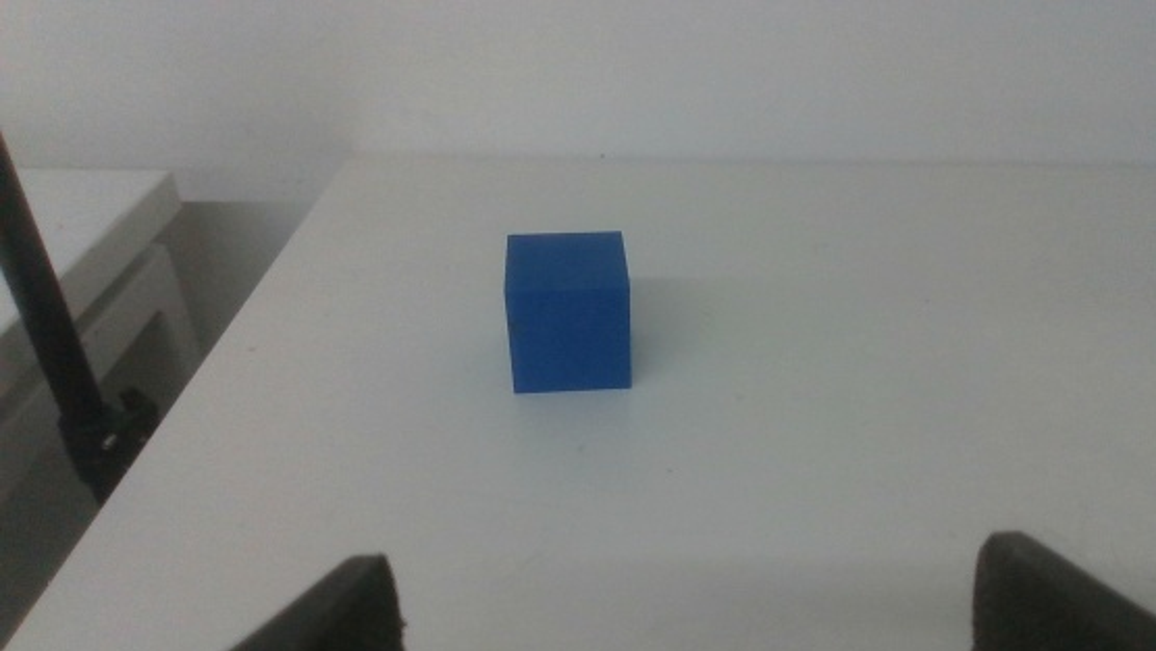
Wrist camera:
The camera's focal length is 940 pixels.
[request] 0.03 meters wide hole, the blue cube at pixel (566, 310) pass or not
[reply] no
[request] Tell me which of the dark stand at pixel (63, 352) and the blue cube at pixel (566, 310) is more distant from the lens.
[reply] dark stand
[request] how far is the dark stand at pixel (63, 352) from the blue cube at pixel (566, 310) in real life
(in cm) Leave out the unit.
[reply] 24.7
